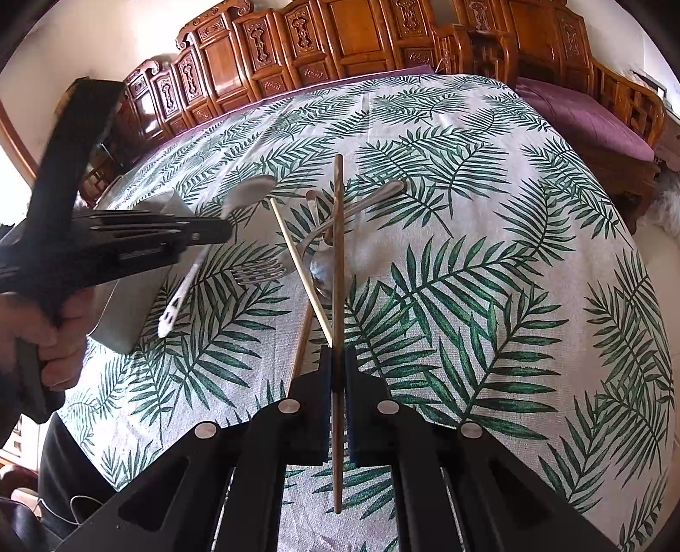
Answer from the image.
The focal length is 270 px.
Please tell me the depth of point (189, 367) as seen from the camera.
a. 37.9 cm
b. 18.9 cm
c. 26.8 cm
b

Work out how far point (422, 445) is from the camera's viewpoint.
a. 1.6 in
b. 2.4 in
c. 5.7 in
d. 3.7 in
b

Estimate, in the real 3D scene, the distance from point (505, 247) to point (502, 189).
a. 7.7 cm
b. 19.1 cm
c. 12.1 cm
a

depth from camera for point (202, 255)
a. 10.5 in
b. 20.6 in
a

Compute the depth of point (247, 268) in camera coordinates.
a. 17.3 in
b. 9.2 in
b

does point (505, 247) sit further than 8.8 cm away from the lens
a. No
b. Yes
b

